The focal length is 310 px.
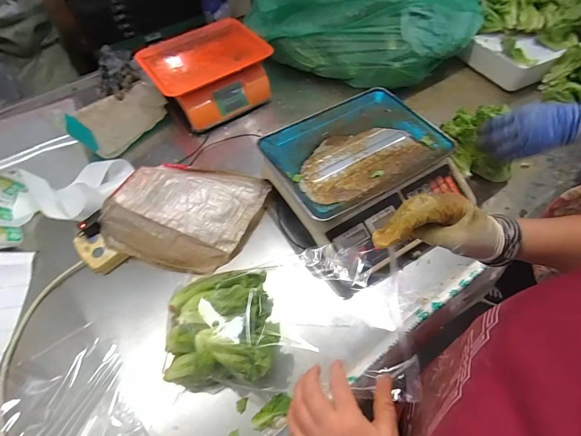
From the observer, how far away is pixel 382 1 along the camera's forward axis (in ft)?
2.501

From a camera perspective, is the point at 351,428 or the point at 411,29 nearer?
the point at 351,428

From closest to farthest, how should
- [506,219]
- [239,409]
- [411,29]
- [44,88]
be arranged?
[506,219] < [239,409] < [411,29] < [44,88]

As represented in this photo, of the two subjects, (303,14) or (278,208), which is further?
(303,14)

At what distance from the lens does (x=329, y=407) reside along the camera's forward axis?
30.6 centimetres

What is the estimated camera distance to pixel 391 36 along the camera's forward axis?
0.777 m

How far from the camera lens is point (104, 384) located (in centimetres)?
50.2

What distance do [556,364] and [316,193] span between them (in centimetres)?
40.6

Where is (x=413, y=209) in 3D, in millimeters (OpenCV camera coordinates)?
(135, -9, 339)

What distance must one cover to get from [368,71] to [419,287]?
1.869 ft

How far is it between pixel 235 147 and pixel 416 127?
1.352 ft

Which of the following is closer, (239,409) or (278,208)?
(239,409)

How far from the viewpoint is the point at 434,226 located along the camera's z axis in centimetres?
33.9

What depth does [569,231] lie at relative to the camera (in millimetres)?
340

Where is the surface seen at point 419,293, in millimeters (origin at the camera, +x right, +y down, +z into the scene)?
(227, 133, 547)

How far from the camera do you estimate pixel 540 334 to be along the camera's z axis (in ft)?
0.715

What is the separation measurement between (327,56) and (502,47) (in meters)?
0.436

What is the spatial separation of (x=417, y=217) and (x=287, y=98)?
2.120ft

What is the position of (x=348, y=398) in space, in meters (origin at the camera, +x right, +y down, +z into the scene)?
(0.058, 0.180, 0.310)

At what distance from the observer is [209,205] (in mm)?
613

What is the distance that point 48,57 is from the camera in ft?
4.566

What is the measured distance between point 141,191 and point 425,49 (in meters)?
0.743

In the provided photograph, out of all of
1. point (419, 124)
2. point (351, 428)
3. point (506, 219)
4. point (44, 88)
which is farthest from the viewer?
point (44, 88)
